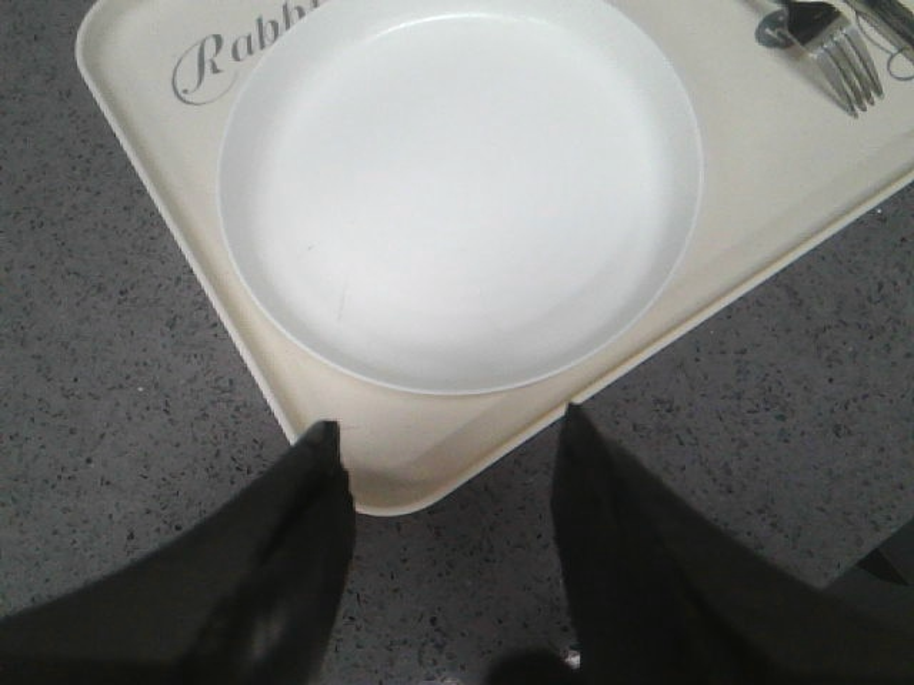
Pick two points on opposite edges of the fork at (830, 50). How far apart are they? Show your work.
Actual span ≈ 2.1 cm
Edge pixels: (815, 62), (857, 30)
Apparent span = √((857 − 815)² + (62 − 30)²) = 53 px
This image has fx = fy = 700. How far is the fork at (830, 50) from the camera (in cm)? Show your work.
Depth = focal length × actual span ÷ apparent span = 700 × 2.1 ÷ 53 = 27.7 cm
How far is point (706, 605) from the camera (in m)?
0.069
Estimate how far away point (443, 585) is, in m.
0.238
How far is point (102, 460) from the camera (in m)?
0.261
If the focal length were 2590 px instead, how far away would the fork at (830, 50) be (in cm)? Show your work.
Depth = focal length × actual span ÷ apparent span = 2590 × 2.1 ÷ 53 = 102.6 cm
